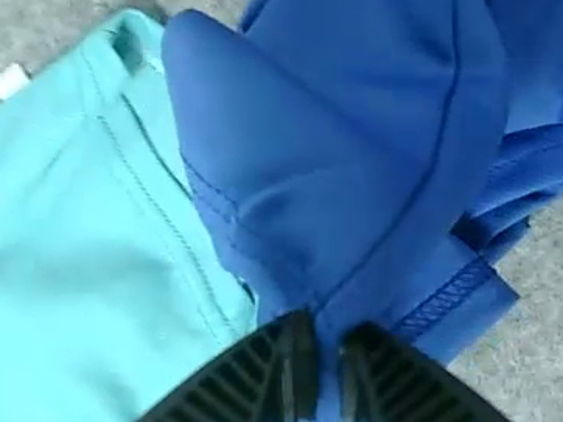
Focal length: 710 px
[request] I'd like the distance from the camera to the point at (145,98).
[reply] It's about 0.216 meters away.
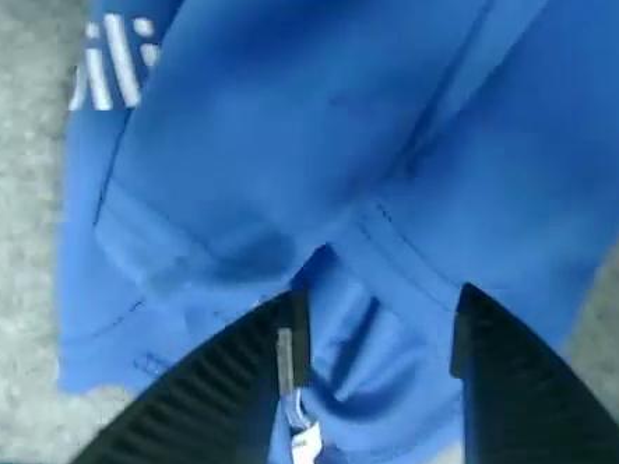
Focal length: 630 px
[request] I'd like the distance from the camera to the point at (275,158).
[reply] It's about 0.138 meters away.
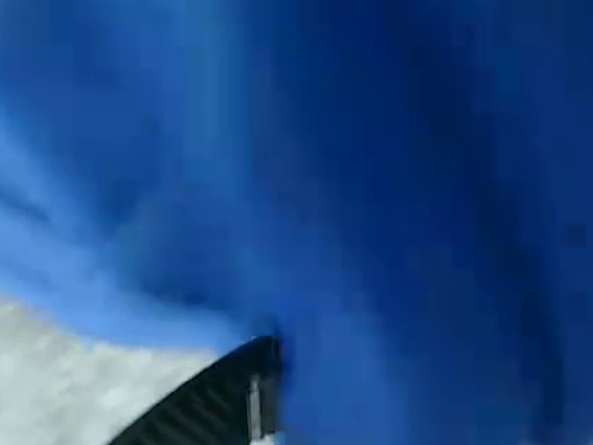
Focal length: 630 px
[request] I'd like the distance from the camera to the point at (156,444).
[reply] It's about 0.096 meters away.
